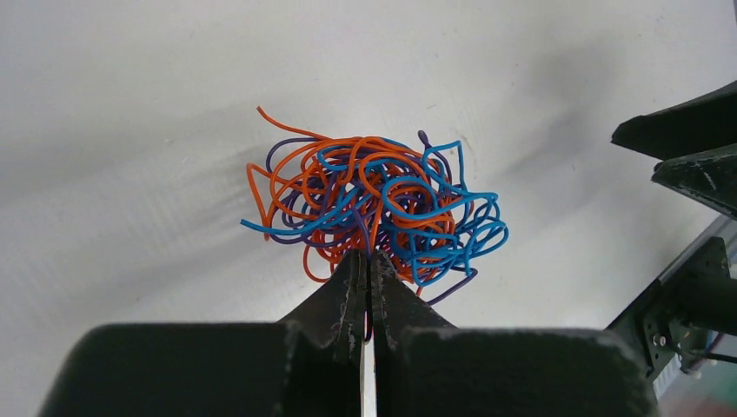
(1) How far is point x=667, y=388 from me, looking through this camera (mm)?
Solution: about 427 millimetres
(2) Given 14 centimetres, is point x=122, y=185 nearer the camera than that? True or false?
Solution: false
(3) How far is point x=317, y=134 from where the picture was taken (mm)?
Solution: about 231 millimetres
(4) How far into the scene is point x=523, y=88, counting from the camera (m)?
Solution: about 0.310 metres
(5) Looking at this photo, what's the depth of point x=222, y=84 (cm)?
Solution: about 20.6 centimetres
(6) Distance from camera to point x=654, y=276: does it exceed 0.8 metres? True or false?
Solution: false
